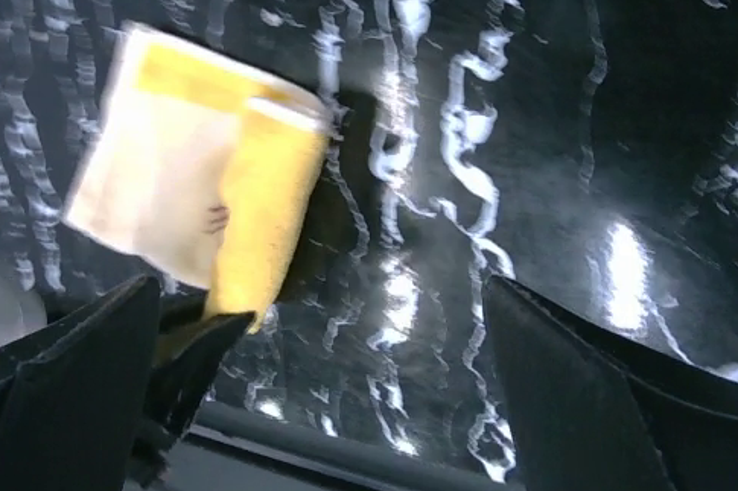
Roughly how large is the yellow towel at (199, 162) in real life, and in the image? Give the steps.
True size ≈ 14.1 cm
Opposite edges: (163, 272), (234, 60)
Apparent size = √((234 − 163)² + (272 − 60)²) = 224 px
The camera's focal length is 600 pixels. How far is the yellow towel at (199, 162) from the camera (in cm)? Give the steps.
Distance from the camera = focal length × true size ÷ apparent size = 600 × 14.1 ÷ 224 = 37.8 cm
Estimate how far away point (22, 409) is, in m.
0.083
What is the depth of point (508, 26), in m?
0.270
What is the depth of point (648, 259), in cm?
26.8
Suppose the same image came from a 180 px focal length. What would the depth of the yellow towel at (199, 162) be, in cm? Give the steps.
Distance from the camera = focal length × true size ÷ apparent size = 180 × 14.1 ÷ 224 = 11.3 cm
